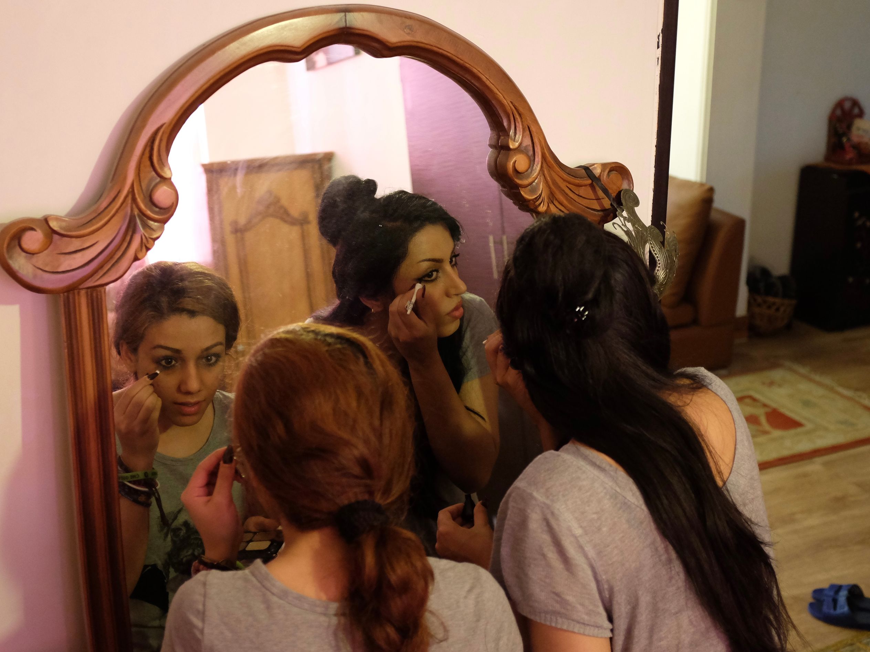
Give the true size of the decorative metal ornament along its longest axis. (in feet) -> 0.8ft
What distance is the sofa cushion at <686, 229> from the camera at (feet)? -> 16.2ft
